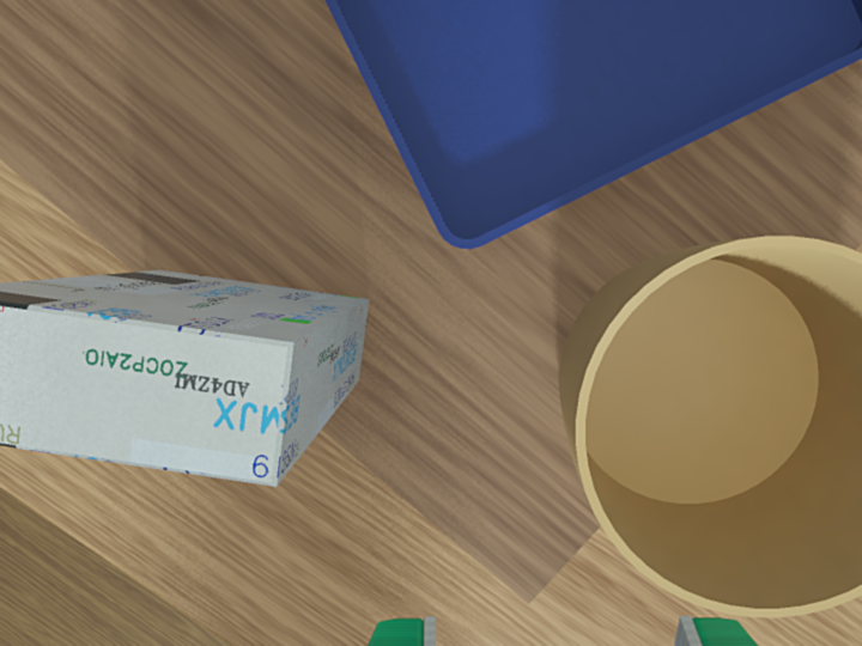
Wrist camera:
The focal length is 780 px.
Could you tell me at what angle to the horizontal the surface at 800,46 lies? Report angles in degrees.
around 0°
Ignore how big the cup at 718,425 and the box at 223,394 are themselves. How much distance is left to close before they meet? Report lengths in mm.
around 55 millimetres
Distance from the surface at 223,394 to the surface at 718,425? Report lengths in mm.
around 158 millimetres
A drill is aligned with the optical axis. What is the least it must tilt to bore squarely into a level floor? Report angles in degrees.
around 6°
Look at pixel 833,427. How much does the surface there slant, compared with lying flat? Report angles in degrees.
around 85°
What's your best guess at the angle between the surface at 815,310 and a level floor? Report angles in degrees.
around 85°
